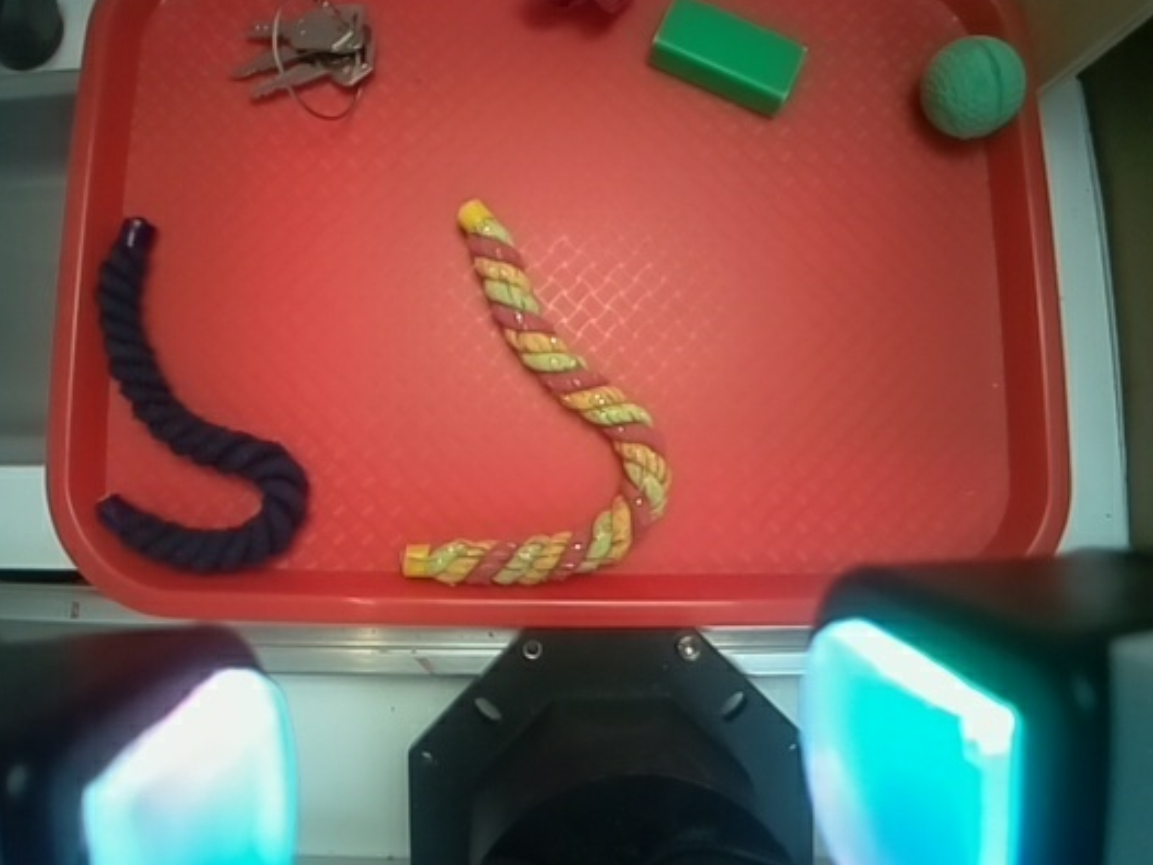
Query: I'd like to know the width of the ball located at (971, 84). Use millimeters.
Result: 44 mm
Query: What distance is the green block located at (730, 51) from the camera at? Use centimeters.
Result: 30.4 cm
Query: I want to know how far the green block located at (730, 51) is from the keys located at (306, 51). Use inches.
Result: 7.2 in
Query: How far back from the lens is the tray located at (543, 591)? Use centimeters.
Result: 28.5 cm
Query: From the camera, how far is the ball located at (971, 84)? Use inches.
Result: 11.4 in
